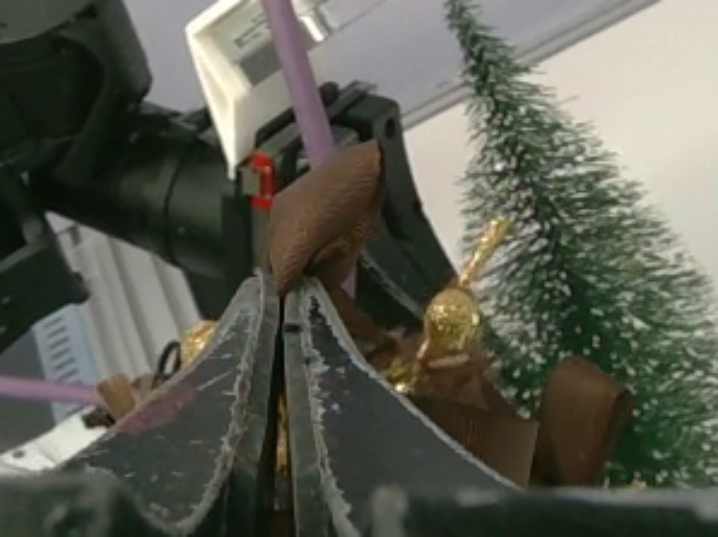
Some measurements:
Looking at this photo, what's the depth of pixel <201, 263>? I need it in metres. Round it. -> Around 0.34 metres.
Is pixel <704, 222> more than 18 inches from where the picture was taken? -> yes
